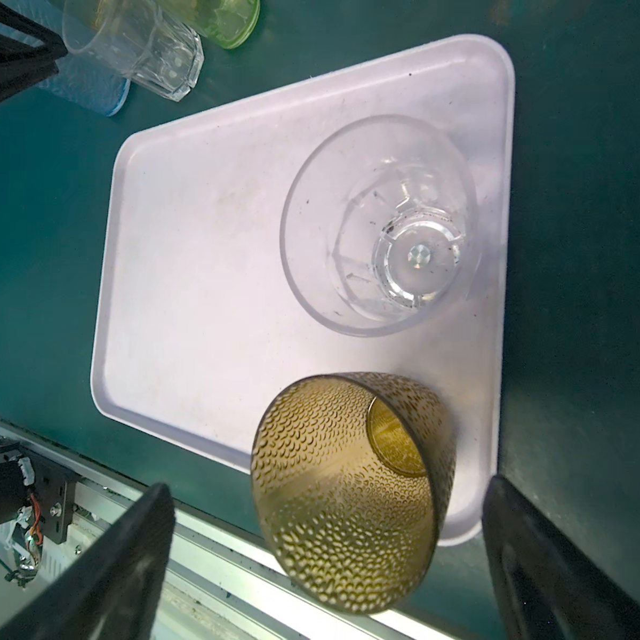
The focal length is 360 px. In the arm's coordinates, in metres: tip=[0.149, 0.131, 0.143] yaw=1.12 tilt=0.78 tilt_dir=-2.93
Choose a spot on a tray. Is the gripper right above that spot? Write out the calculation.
Tray: pixel (205, 338)
Spot straight below the gripper: (435, 411)
Error right in the picture ~ -0.193 m
Error up in the picture ~ 0.040 m
Picture right, in the arm's axes = (cos(yaw), sin(yaw)) = (cos(1.12), sin(1.12)) = (0.436, 0.900)
Picture up, in the arm's axes = (-sin(yaw), cos(yaw)) = (-0.900, 0.436)
Move = error right * picture right + error up * picture up = -0.193 * (0.436, 0.900) + 0.040 * (-0.900, 0.436) = (-0.120, -0.156) m
New position = tip + move = (0.149, 0.131) + (-0.120, -0.156) = (0.029, -0.025) m
Length of the move = sqrt((-0.120)**2 + (-0.156)**2) = 0.197 m
Lined up (within 0.02 m)? 0.197 >= 0.02, so no
